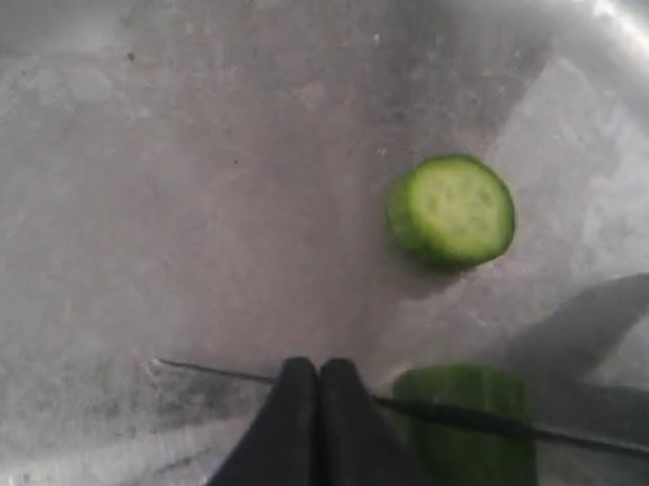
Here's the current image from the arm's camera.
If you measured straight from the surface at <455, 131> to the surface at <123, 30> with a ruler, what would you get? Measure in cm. 8.2 cm.
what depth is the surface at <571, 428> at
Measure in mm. 151 mm.
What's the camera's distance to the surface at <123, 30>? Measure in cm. 15.2 cm.
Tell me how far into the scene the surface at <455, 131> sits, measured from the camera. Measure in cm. 16.3 cm.
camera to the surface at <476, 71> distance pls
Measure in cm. 16.7 cm.
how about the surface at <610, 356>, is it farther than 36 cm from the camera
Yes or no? No.
